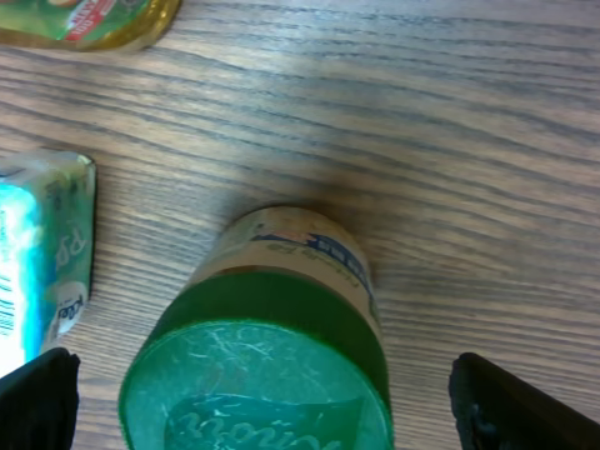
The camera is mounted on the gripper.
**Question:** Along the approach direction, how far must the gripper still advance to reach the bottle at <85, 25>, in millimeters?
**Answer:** 50mm.

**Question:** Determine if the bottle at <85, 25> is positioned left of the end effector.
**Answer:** Yes.

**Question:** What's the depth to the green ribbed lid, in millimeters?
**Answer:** 88mm.

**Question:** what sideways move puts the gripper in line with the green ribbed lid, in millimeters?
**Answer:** Left by 3mm.

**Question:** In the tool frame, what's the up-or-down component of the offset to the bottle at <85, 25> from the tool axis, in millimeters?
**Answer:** Up by 75mm.

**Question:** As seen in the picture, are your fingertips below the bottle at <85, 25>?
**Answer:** Yes.

